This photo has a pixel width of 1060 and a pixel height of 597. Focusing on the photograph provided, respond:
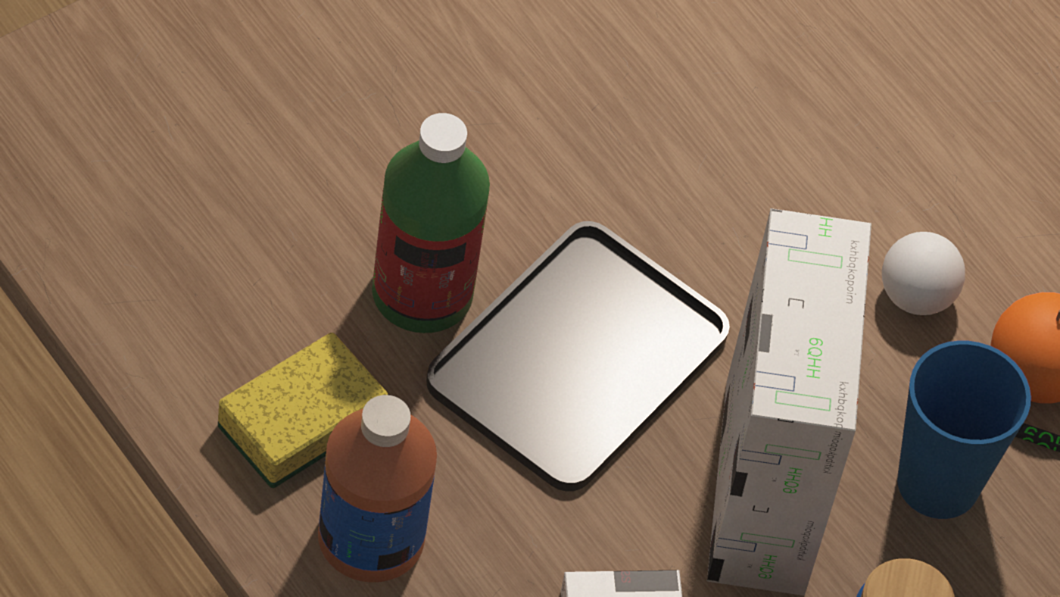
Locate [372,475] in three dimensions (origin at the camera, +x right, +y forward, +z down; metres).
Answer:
(-0.098, 2.477, 0.110)

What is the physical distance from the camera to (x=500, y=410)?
264.6 cm

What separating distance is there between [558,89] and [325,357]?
30.3cm

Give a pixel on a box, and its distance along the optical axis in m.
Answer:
[790, 401], 2.431 m

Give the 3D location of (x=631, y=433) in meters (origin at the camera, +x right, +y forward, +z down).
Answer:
(0.067, 2.637, 0.090)

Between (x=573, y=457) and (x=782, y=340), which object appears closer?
(x=782, y=340)

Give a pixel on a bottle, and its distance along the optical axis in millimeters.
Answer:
(376, 491), 2480 millimeters

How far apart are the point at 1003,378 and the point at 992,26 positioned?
0.382 meters

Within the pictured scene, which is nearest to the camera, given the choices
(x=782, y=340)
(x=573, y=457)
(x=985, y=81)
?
(x=782, y=340)

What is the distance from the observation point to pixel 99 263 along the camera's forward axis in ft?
8.806

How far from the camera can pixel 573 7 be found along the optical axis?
9.337ft

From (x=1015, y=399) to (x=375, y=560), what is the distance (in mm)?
428

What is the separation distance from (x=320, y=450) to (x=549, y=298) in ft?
0.670

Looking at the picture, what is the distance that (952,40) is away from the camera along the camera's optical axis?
286.3cm

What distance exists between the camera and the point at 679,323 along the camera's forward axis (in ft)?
8.855

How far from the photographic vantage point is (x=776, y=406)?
242.8 cm

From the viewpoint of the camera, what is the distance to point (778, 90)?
2.822 metres

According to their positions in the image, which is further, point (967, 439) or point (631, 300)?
point (631, 300)

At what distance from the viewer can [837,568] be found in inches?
102.60
